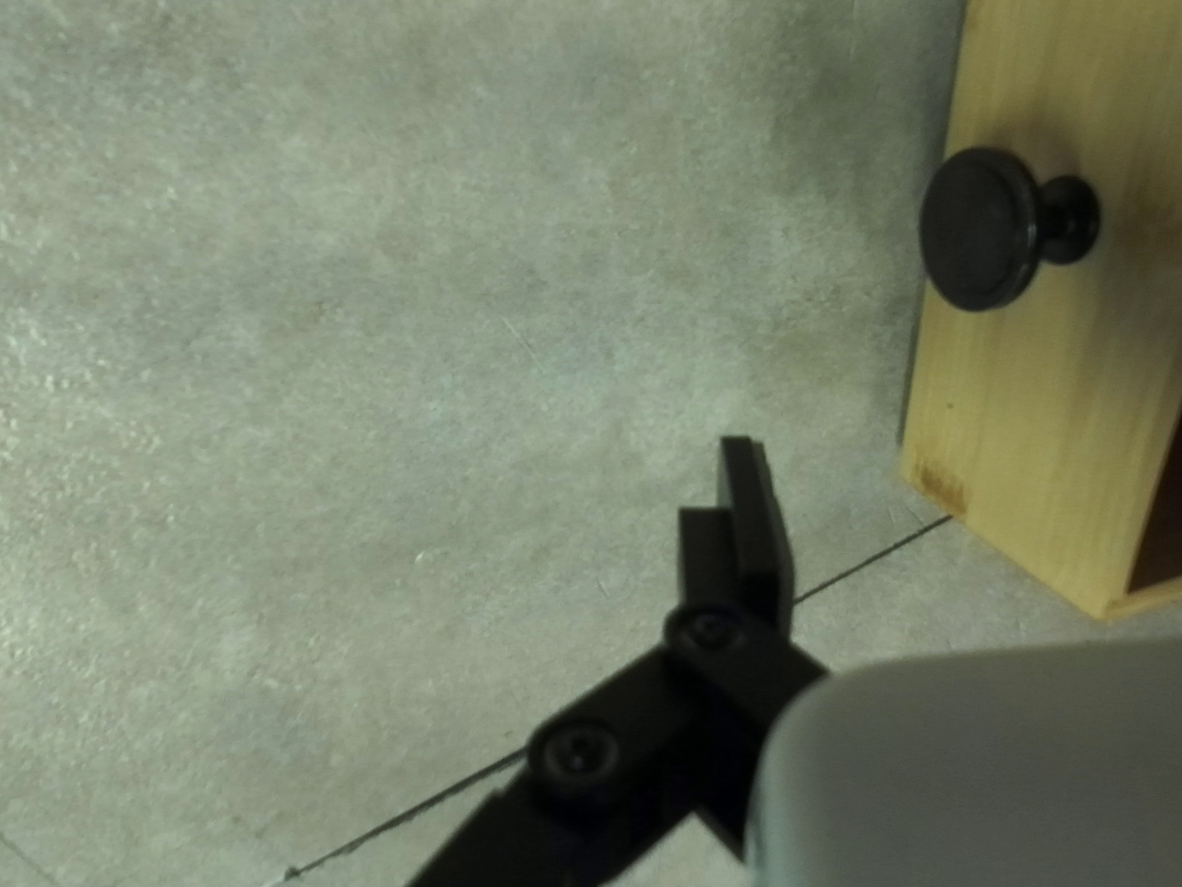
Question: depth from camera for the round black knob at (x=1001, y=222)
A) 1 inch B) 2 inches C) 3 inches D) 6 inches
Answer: D)

